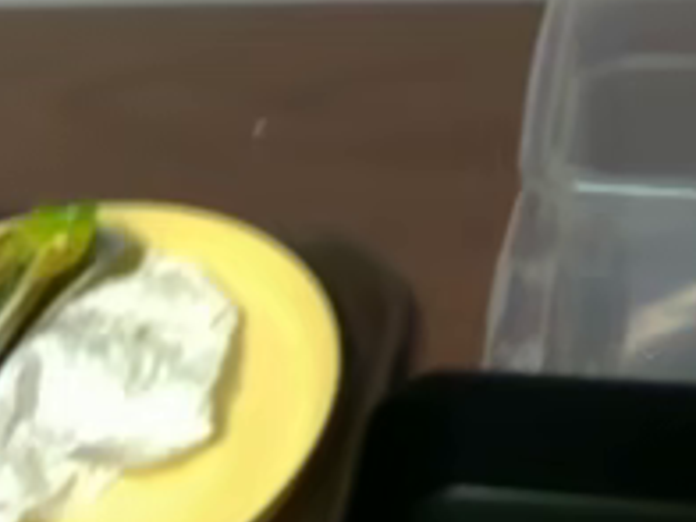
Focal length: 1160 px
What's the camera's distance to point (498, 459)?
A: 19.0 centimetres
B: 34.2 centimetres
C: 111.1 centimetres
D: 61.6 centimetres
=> B: 34.2 centimetres
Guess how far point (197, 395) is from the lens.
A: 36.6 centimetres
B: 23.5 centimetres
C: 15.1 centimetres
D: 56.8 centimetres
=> A: 36.6 centimetres
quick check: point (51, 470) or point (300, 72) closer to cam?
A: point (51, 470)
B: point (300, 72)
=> A: point (51, 470)
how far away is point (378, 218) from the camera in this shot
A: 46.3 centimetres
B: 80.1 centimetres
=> A: 46.3 centimetres
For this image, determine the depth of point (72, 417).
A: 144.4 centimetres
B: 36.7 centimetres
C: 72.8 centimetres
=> B: 36.7 centimetres
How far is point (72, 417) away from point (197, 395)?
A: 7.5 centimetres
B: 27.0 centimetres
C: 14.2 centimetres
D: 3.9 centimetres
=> D: 3.9 centimetres
